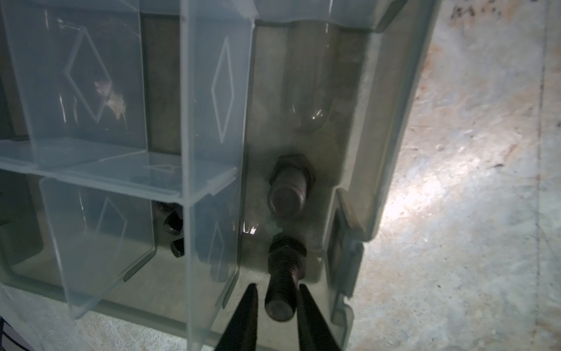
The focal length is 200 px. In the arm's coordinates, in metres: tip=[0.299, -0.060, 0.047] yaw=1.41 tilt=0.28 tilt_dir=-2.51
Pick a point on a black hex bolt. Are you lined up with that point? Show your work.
Black hex bolt: at (287, 250)
Where the gripper would land: (278, 288)
Offset right in the image ≈ 0.001 m
Offset up in the image ≈ 0.003 m
Image right, in the arm's axes = (cos(yaw), sin(yaw)) = (cos(1.41), sin(1.41)) = (0.160, 0.987)
Image up, in the arm's axes = (-sin(yaw), cos(yaw)) = (-0.987, 0.160)
Move = offset right × image right + offset up × image up = 0.001 × (0.160, 0.987) + 0.003 × (-0.987, 0.160) = (-0.003, 0.001) m
New position = tip + move = (0.299, -0.060) + (-0.003, 0.001) = (0.296, -0.059) m
Distance to move = √((-0.003)² + 0.001²) = 0.003 m
Lined up (within 0.02 m)? 0.003 < 0.02, so yes
